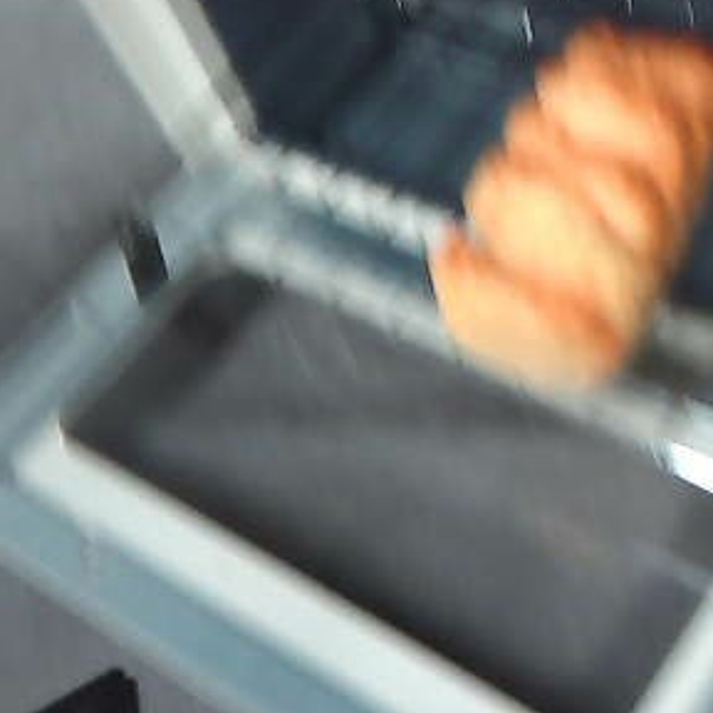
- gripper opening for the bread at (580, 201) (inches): 2.3
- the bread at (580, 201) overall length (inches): 4.1
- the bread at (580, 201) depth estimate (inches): 11.2
